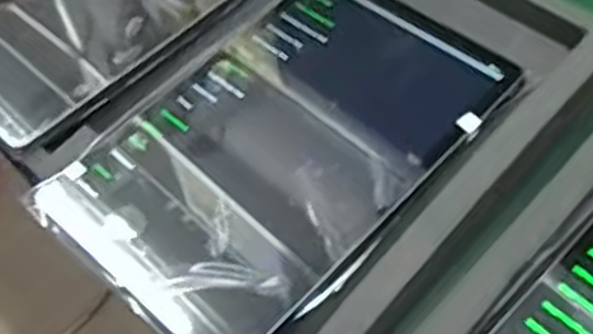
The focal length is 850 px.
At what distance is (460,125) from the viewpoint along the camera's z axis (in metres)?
0.492

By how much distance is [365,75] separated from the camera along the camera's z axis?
52.7cm

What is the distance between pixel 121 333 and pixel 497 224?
1.017 m

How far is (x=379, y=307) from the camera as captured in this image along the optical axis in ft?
1.442

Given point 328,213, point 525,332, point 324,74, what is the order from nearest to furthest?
point 525,332 → point 328,213 → point 324,74

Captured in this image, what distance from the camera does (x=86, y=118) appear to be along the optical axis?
535 millimetres

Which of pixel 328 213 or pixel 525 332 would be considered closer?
pixel 525 332

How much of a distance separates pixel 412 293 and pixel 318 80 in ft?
0.514

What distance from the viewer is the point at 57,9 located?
47.74 inches

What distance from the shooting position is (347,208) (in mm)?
472

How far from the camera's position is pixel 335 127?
0.505 meters

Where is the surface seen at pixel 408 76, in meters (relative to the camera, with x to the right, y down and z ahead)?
(0.070, -0.056, 0.522)

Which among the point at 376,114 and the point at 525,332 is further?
the point at 376,114

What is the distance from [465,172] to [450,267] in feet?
0.189

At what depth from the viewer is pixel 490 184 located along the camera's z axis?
0.461 m

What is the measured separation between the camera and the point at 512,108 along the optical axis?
0.487 m

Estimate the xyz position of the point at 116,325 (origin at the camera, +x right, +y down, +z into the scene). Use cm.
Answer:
(-28.6, 25.2, 136.5)

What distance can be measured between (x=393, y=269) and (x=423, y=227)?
29 mm

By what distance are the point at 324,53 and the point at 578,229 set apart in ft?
0.640

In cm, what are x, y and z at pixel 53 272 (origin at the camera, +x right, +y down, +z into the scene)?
(-38.7, 16.8, 136.8)

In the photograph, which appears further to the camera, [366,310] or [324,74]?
[324,74]

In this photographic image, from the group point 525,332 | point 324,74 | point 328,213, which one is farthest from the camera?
point 324,74

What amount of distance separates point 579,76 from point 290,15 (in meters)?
0.192
